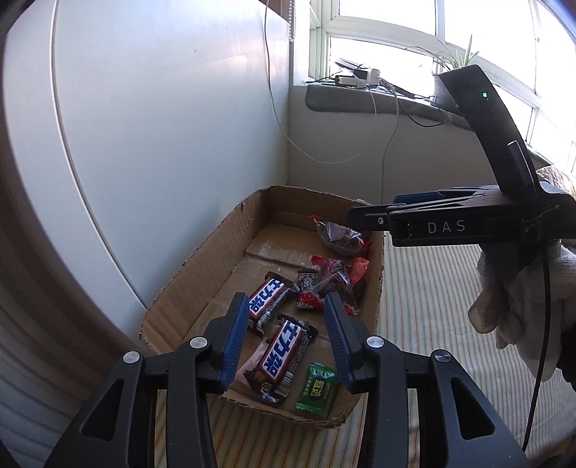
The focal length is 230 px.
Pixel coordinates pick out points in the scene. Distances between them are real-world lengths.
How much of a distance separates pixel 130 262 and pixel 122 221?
1.53 inches

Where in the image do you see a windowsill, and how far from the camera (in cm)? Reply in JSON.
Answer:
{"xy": [367, 102], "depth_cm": 54.1}

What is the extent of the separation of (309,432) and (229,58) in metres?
0.44

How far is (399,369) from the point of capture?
60mm

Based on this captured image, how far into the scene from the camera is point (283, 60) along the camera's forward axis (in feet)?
1.54

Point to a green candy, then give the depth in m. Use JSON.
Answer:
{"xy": [317, 391], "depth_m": 0.158}

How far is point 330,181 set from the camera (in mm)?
712

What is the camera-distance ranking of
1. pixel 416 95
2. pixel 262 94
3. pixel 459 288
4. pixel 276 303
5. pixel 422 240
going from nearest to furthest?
pixel 422 240 < pixel 276 303 < pixel 459 288 < pixel 262 94 < pixel 416 95

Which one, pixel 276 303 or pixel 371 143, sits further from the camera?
pixel 371 143

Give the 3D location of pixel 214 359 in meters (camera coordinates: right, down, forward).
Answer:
(-0.025, 0.043, 0.069)

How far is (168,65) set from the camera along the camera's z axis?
0.15m

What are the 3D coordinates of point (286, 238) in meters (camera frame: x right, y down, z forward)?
(-0.002, 0.006, 0.321)

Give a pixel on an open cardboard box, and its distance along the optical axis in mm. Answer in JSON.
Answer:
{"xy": [201, 267], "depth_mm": 221}

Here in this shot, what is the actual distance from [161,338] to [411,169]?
718 millimetres

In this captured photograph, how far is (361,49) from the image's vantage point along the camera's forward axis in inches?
38.25

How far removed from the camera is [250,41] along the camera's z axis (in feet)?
0.95

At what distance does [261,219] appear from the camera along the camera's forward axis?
0.33 meters

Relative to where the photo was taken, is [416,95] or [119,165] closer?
[119,165]

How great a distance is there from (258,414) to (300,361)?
6.3 cm

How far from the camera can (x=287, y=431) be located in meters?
0.14
